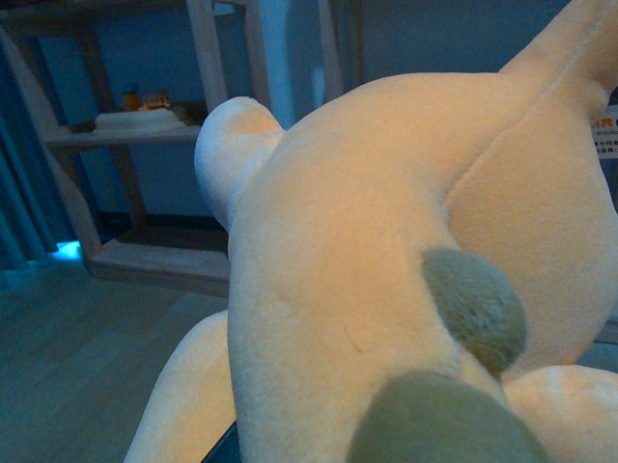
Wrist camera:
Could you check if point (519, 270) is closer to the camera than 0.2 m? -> yes
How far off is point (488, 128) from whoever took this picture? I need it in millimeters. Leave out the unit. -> 108
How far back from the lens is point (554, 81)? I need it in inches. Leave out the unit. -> 4.8
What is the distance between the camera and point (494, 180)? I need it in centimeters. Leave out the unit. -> 10.5
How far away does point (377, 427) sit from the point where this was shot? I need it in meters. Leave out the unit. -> 0.063
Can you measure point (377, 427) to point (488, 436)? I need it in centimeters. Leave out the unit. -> 1.8
